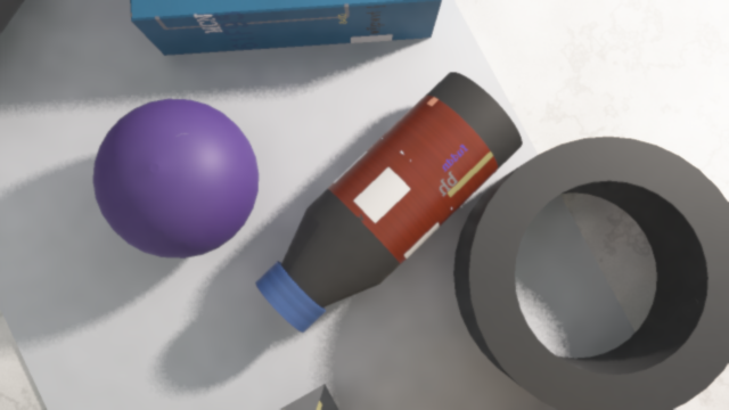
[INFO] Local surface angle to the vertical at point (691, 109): 90°
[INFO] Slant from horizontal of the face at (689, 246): 90°
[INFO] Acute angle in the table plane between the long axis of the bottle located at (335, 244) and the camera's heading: 47°
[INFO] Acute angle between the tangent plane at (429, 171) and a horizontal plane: 9°
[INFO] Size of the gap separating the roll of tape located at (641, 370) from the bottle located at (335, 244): 0.4 centimeters
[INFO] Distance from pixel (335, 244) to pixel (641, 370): 12.9 centimeters
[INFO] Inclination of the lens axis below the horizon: 85°
